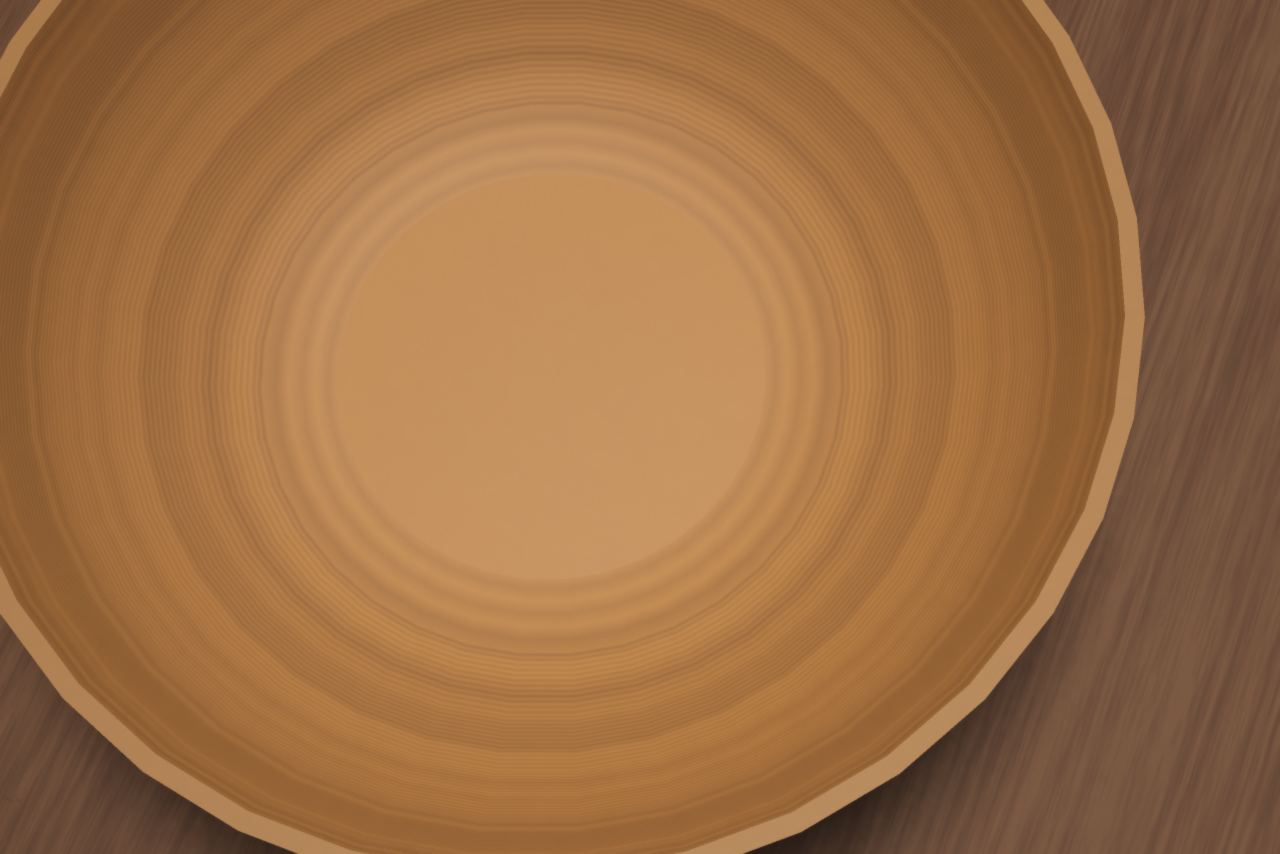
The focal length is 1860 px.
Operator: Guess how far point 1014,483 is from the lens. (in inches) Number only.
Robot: 11.7
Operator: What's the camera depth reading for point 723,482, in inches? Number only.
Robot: 12.9
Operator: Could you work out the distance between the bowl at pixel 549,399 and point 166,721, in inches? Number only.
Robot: 3.6
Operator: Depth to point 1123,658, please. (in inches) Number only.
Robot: 12.7
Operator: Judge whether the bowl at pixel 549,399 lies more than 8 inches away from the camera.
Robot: yes
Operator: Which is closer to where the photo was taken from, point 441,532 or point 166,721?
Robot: point 166,721
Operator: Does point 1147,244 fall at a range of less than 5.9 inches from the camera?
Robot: no
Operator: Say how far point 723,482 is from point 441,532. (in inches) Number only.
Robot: 2.0
